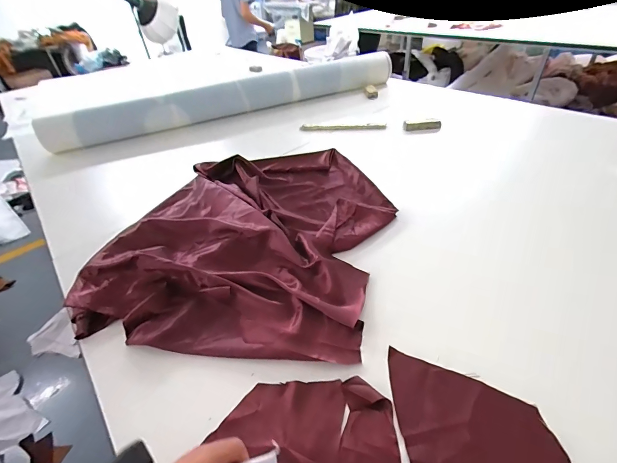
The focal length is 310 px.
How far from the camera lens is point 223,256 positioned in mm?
825

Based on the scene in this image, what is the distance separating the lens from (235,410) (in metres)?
0.519

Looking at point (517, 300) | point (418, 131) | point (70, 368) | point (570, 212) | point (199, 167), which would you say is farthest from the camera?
point (70, 368)

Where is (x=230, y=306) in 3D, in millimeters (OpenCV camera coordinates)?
(-169, 162, 679)

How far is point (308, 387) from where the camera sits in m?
0.539

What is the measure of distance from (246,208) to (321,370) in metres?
0.491

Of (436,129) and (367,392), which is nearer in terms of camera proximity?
(367,392)

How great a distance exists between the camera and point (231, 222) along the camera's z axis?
875 millimetres

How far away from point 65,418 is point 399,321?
1.531m

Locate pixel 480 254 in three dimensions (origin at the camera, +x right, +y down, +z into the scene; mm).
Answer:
(391, 53, 713)

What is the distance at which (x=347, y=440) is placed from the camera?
0.473m

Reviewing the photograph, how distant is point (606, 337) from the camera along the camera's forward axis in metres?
0.556

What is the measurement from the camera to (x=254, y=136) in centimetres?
169.4

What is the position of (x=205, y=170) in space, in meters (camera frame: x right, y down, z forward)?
(-0.359, -0.212, 1.094)

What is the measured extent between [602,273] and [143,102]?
65.31 inches

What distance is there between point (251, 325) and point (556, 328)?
1.873 feet

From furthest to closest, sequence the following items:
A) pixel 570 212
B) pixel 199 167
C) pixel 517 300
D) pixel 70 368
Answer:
1. pixel 70 368
2. pixel 199 167
3. pixel 570 212
4. pixel 517 300

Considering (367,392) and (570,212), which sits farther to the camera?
(570,212)

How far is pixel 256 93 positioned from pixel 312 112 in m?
0.307

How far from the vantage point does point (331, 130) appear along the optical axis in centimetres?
135.0

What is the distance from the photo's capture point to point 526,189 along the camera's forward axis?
3.270 ft

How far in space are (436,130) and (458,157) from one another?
0.194 meters

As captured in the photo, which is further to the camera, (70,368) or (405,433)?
(70,368)
